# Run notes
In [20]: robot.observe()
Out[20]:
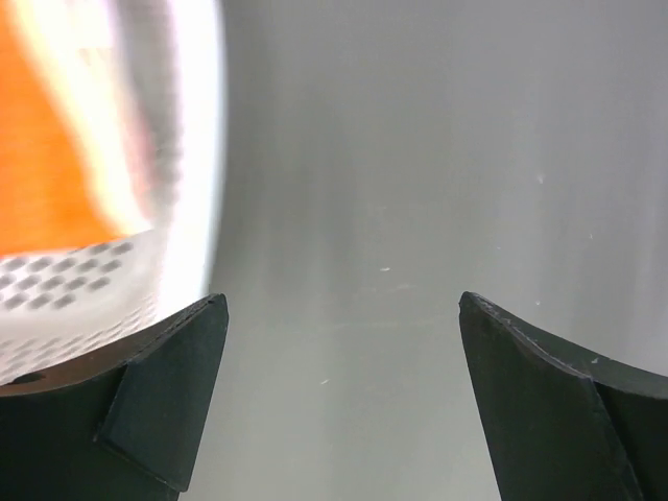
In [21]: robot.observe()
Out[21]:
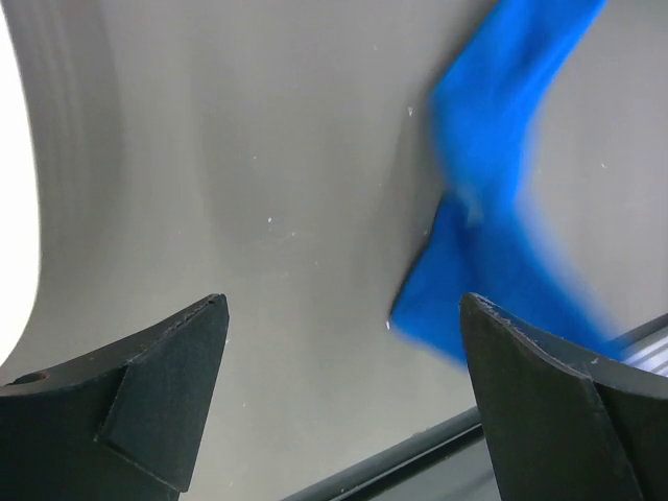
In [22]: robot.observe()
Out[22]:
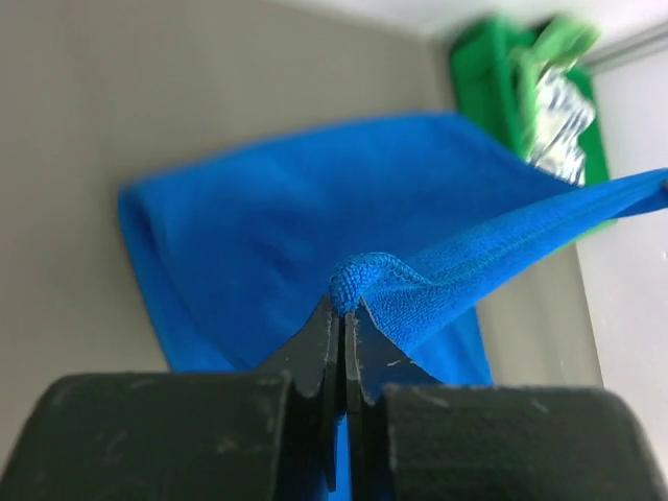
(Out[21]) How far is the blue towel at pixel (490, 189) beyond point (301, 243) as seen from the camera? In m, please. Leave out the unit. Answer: 0.084
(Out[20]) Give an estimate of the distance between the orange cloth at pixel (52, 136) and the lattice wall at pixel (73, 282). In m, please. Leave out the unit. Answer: 0.089
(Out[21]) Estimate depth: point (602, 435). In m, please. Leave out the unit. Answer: 0.067
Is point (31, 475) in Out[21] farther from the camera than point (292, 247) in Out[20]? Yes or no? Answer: No.
